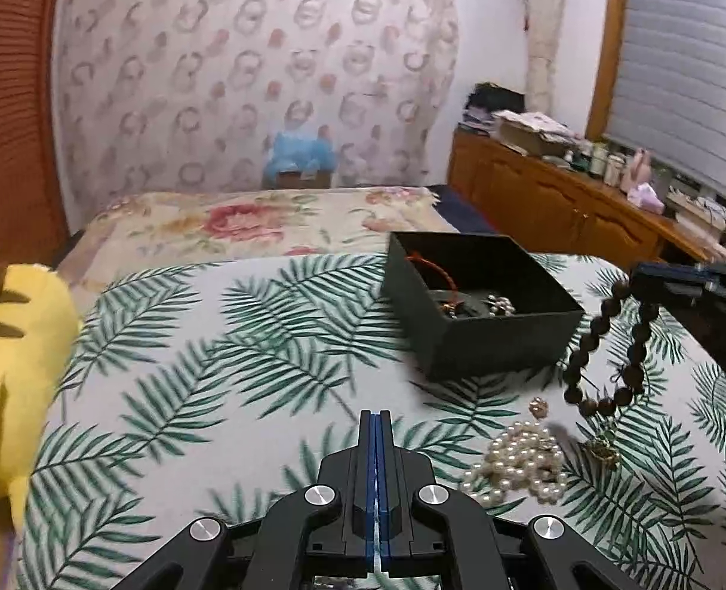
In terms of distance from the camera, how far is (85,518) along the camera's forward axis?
132mm

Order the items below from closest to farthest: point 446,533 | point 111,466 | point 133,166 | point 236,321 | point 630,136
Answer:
point 446,533 < point 111,466 < point 236,321 < point 630,136 < point 133,166

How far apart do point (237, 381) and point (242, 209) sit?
3.604ft

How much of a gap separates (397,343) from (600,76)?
2.14 meters

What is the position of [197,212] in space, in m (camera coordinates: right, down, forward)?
(-0.576, -0.298, 1.176)

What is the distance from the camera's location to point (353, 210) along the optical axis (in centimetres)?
130.1

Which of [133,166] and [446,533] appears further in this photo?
[133,166]

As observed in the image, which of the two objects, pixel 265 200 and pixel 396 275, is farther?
pixel 265 200

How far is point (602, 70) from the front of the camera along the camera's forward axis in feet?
4.68

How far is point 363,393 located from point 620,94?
2185 mm

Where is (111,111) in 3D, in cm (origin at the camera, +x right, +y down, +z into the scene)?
(-136.6, -103.4, 147.2)

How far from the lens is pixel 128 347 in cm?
24.8

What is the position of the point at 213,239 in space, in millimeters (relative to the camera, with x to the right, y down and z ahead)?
(-445, -171, 1027)

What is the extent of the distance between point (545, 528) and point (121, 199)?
1.53m

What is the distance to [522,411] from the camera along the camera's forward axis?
0.770ft

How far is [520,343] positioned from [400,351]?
0.299 ft

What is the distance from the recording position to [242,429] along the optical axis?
0.20m

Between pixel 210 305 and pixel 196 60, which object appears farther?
pixel 196 60

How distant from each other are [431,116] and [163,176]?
162.3 centimetres

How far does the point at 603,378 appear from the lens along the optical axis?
0.27 metres

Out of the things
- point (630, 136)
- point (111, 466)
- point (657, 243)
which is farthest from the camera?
point (630, 136)

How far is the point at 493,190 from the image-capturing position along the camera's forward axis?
6.312ft

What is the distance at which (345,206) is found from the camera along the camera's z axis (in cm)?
132.4
